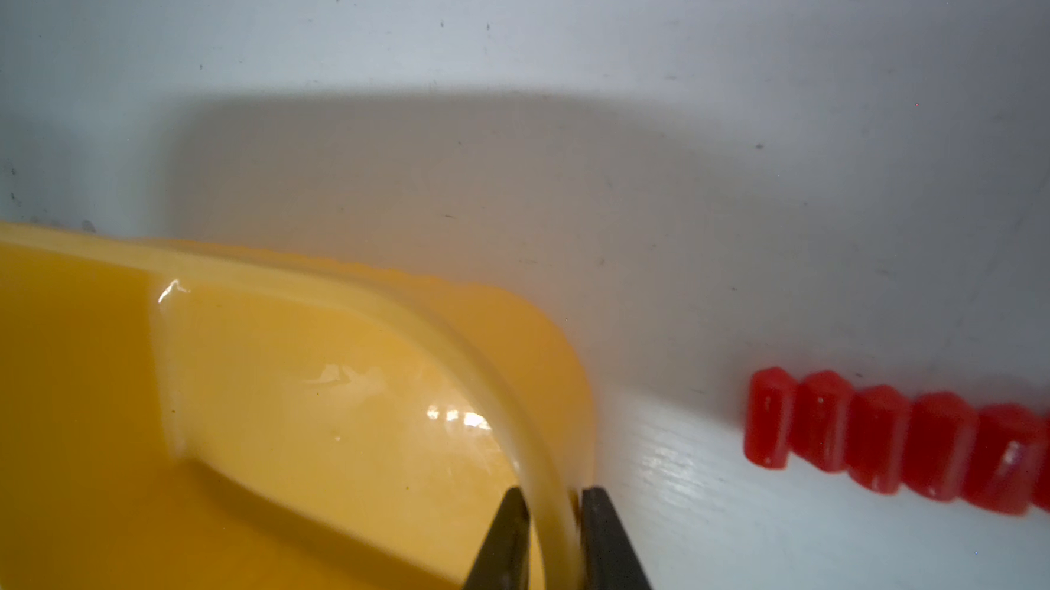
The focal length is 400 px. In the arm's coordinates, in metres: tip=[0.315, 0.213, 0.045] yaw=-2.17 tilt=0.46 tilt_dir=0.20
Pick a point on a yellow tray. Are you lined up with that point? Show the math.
Yellow tray: pixel (262, 429)
Going straight down, the gripper lands at: (586, 431)
Gap right in the picture ≈ -0.156 m
Gap up in the picture ≈ -0.028 m
Picture right, in the arm's axes = (cos(yaw), sin(yaw)) = (cos(-2.17), sin(-2.17)) = (-0.564, -0.826)
Picture up, in the arm's axes = (-sin(yaw), cos(yaw)) = (0.826, -0.564)
Move = gap right · picture right + gap up · picture up = -0.156 · (-0.564, -0.826) + (-0.028) · (0.826, -0.564) = (0.065, 0.145) m
Target = tip + move = (0.315, 0.213) + (0.065, 0.145) = (0.380, 0.358) m
Distance to move = √(0.065² + 0.145²) = 0.159 m
Lined up (within 0.02 m)? 0.159 ≥ 0.02, so no
